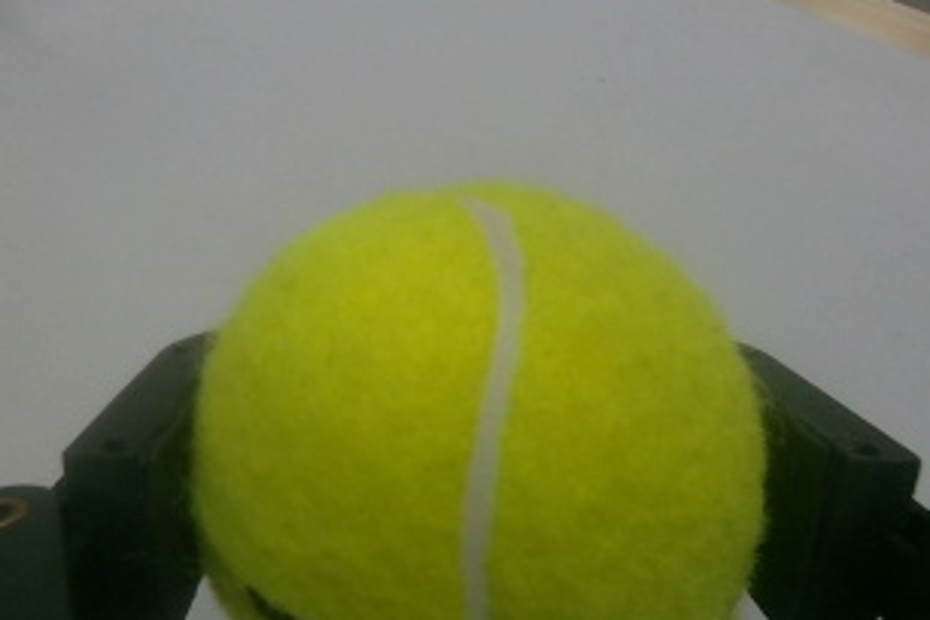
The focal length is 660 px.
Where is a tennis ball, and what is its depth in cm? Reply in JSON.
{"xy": [481, 454], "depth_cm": 5.9}
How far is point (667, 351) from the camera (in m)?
0.065
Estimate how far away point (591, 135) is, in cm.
26.4
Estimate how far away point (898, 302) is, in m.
0.222
